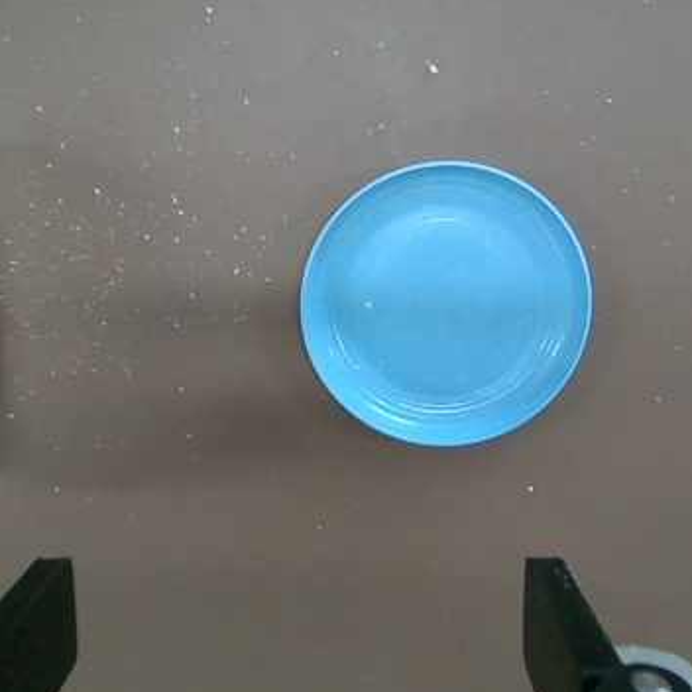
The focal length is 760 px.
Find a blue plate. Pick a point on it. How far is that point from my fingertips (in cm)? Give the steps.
Where the fingertips would meet: pixel (303, 573), depth ≈ 16.4 cm
Blue plate: pixel (447, 291), depth ≈ 53.4 cm
Ahead = object depth − fingertip depth = 53.4 − 16.4 = 37.0 cm
Right of the fingertips ≈ 7.8 cm
Down from the fingertips ≈ -5.8 cm
Straight-line distance = √(ahead² + right² + down²) = √(37.0² + 7.8² + (-5.8)²) = 38.3 cm
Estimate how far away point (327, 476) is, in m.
0.566
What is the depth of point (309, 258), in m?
0.538
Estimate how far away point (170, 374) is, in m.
0.552
